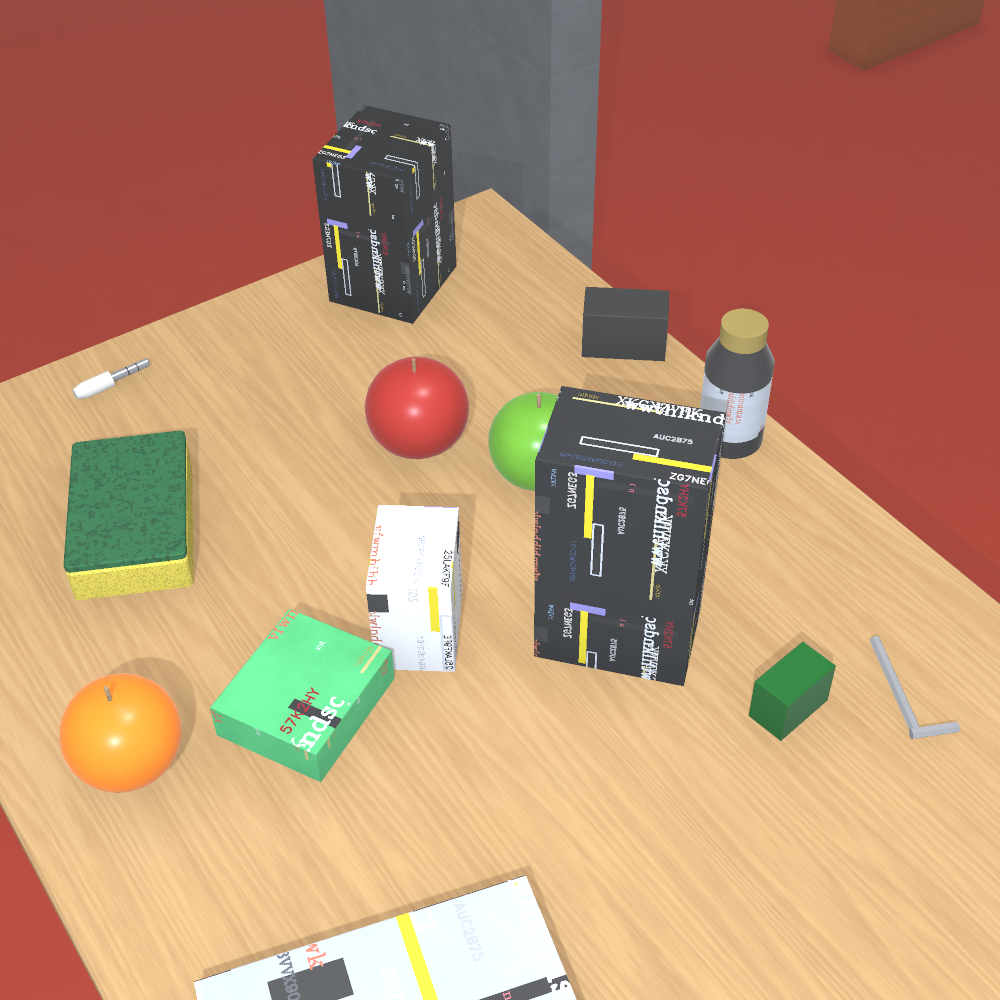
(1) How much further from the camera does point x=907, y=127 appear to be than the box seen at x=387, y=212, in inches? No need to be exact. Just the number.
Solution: 76
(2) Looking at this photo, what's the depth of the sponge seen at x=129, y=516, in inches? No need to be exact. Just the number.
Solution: 36
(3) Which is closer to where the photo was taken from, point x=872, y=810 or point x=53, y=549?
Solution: point x=872, y=810
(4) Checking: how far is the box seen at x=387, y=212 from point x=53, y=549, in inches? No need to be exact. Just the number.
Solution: 13
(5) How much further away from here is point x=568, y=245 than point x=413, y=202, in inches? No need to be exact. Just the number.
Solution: 46
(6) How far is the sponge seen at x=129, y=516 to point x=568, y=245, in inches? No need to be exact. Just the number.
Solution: 55
